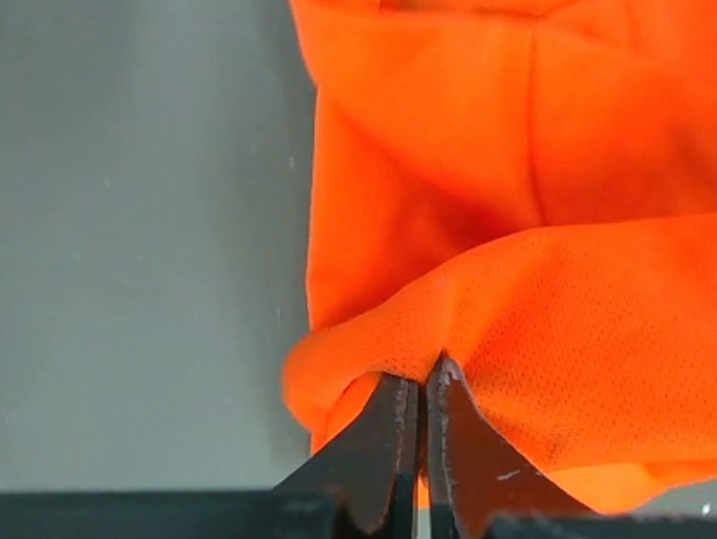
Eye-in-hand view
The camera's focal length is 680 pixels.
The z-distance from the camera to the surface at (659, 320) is 14.4 cm.
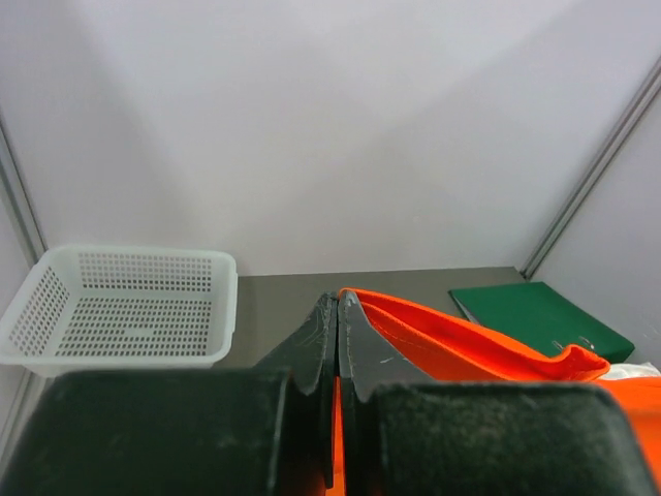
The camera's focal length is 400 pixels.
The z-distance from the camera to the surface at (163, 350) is 74.7 cm.
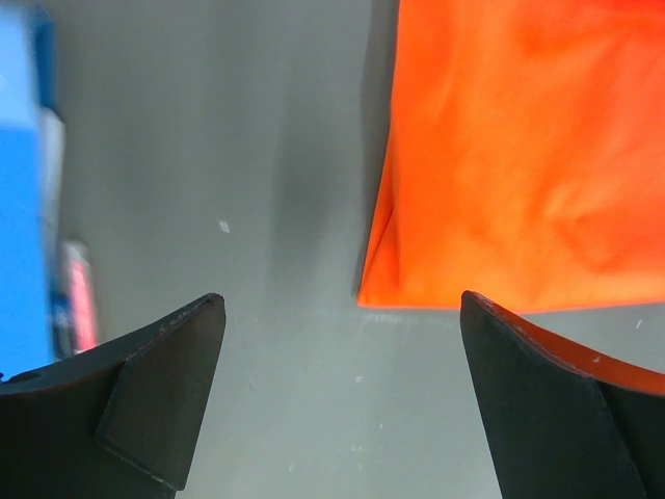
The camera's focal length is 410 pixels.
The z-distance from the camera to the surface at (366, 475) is 26.5 cm.
